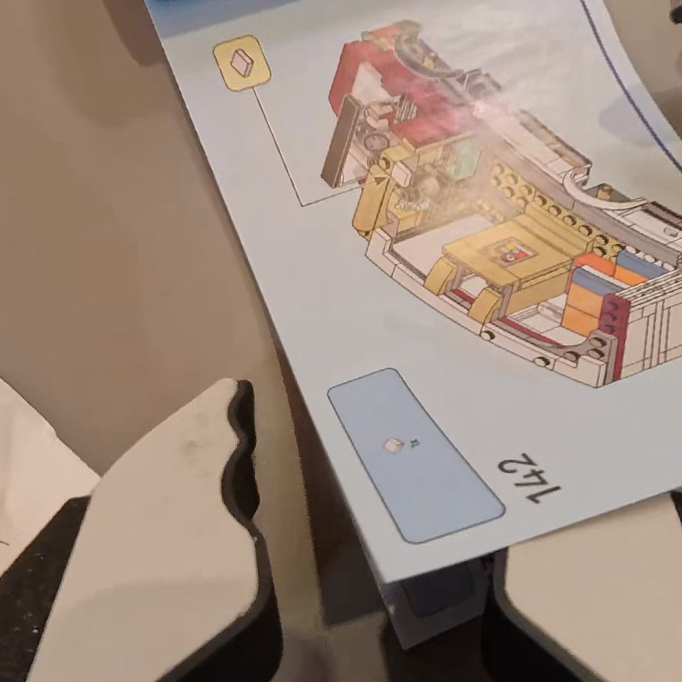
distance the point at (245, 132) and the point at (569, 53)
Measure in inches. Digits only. 3.9
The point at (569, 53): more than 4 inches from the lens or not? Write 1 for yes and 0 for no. 1
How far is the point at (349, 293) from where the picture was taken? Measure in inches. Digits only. 6.0
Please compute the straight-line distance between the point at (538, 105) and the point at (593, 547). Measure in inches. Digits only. 5.4
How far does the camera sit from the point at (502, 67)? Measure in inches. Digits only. 6.8
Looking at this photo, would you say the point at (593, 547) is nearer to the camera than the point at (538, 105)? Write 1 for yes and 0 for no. 1
